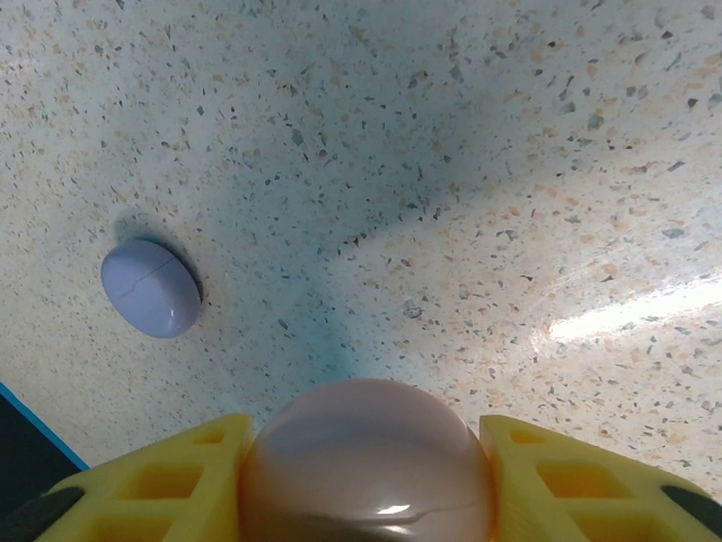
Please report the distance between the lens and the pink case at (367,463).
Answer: Approximately 3in.
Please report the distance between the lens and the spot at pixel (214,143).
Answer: Approximately 6in.
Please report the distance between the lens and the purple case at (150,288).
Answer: Approximately 7in.
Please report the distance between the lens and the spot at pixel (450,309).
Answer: Approximately 6in.
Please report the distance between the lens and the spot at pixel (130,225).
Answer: Approximately 8in.
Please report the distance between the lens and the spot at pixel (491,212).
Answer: Approximately 5in.
